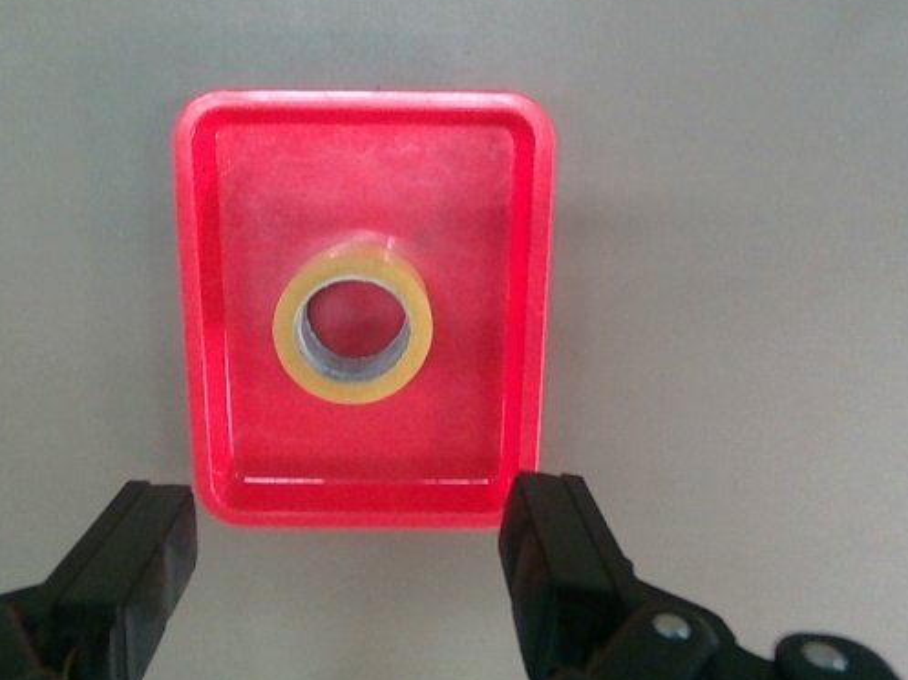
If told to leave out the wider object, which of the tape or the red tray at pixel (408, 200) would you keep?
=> The tape
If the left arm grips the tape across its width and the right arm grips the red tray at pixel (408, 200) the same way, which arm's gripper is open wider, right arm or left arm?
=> Right arm
